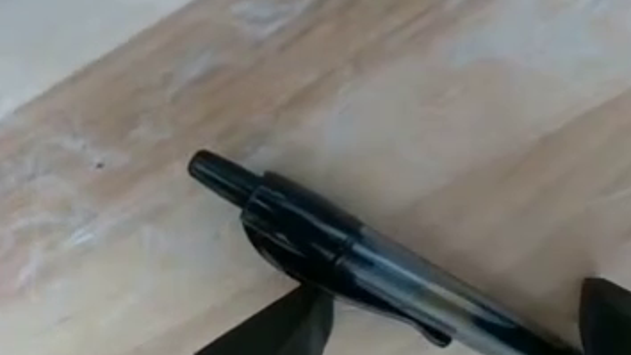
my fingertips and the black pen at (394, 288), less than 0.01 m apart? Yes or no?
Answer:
no
